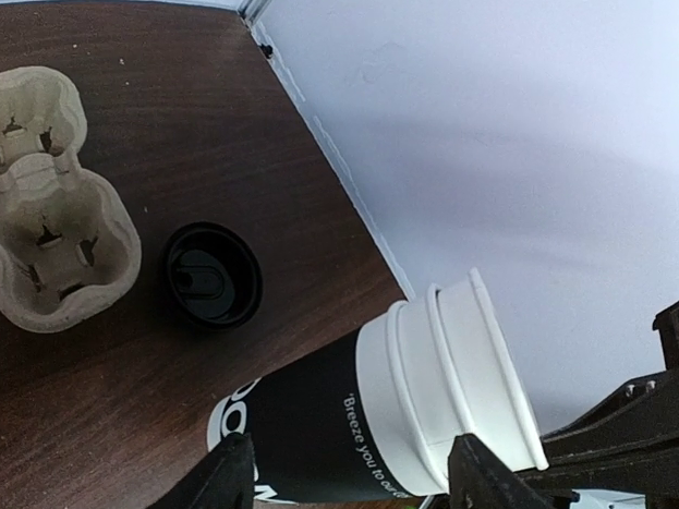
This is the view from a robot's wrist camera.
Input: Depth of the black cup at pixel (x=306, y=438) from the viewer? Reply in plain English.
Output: The camera sees the black cup at pixel (x=306, y=438) at a depth of 5.0 inches.
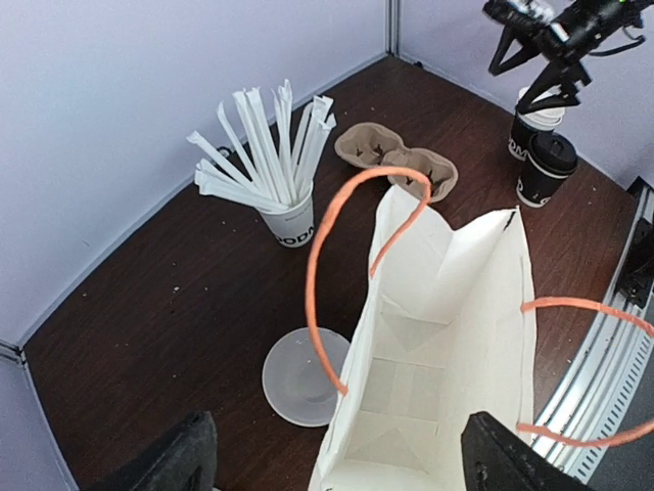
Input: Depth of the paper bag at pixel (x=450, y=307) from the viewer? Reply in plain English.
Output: The camera sees the paper bag at pixel (x=450, y=307) at a depth of 15.1 inches.
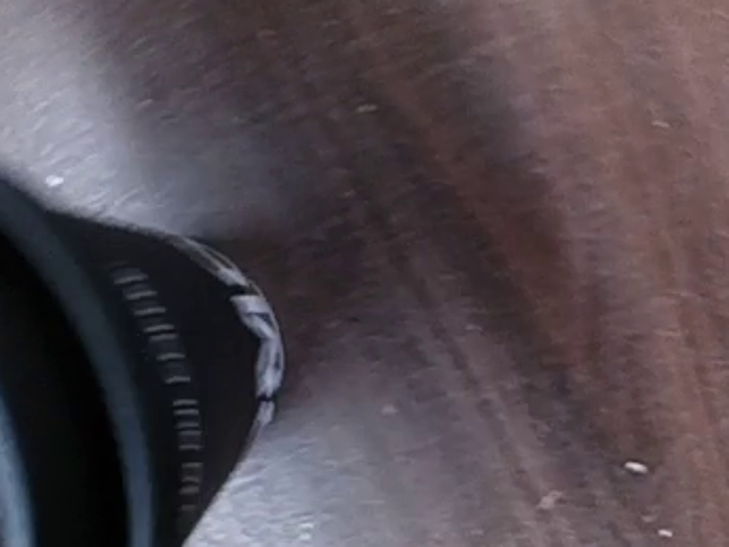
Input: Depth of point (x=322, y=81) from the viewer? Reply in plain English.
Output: The camera sees point (x=322, y=81) at a depth of 7.3 inches.
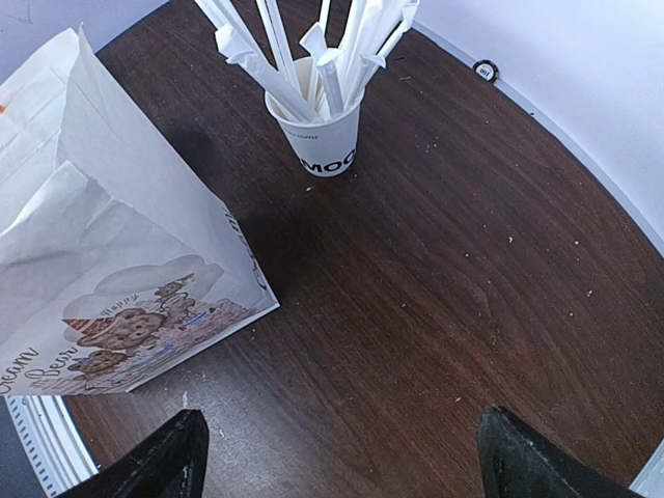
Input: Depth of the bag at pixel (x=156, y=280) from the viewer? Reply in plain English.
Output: The camera sees the bag at pixel (x=156, y=280) at a depth of 6.8 inches.
